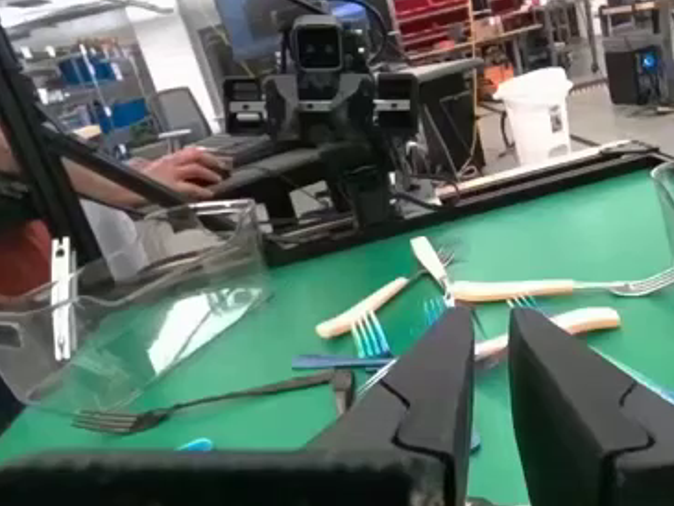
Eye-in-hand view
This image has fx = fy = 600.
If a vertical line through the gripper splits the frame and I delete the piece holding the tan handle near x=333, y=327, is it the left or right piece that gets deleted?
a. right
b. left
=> b
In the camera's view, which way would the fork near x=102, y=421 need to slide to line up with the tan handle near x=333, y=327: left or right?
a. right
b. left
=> a
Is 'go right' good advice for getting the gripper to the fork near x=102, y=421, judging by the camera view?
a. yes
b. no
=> b
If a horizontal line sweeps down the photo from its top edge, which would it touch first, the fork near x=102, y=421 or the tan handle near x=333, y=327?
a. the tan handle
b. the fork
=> a
